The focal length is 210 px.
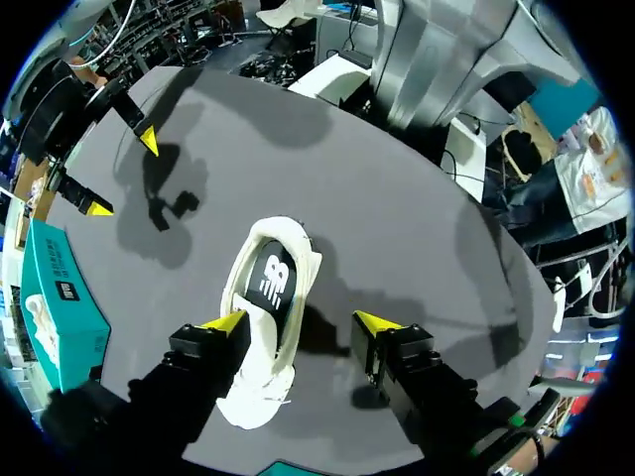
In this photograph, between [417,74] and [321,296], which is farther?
[417,74]

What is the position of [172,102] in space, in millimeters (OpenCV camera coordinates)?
(-346, -338, 359)

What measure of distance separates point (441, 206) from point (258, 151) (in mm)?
327

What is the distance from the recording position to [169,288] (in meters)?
0.269

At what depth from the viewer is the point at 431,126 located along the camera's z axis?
56.7 cm

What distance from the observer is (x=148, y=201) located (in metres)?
0.299

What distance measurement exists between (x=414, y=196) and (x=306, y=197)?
17.9cm

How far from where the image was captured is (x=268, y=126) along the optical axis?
33.8 centimetres

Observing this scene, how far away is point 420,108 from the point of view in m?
0.488

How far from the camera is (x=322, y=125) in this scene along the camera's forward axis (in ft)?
1.120

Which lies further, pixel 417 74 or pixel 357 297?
pixel 417 74

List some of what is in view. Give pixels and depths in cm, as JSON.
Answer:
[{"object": "dark insole", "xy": [274, 284], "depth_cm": 23.9}]

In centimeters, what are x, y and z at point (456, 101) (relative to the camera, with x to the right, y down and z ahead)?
(45.1, -41.9, 42.5)

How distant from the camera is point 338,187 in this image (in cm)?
31.3

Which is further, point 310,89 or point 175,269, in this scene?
point 310,89

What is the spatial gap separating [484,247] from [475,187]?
42.4cm

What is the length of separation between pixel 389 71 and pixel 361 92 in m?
0.236

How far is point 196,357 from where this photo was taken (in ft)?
0.225
